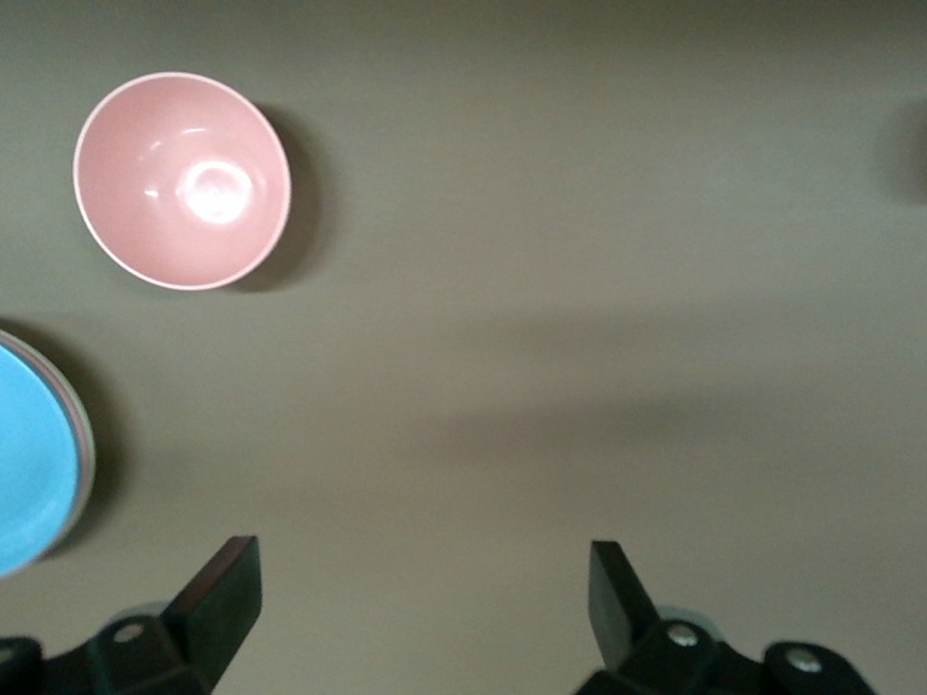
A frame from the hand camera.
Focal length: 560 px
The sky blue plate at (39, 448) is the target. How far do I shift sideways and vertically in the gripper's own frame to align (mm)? 307 left; 43 down
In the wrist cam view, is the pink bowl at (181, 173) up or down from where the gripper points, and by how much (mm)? 157 up
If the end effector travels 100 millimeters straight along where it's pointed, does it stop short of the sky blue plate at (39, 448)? yes
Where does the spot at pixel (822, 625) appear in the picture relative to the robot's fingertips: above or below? below
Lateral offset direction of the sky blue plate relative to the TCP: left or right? left
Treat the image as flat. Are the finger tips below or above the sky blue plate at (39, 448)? below
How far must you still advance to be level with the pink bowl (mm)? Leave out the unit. 250
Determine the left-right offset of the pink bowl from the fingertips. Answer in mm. 188 left
